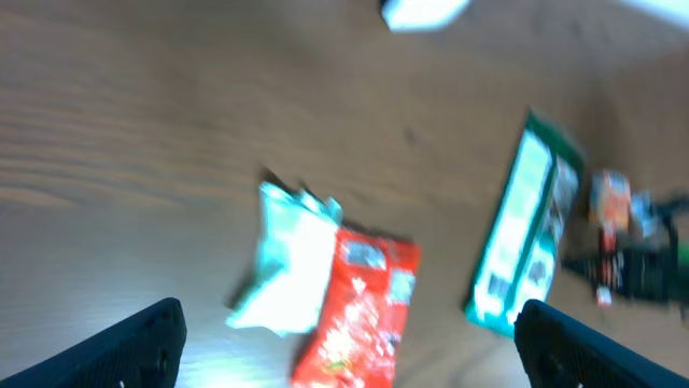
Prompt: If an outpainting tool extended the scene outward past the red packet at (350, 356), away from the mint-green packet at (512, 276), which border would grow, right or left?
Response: left

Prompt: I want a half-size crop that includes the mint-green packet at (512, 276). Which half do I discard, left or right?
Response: left

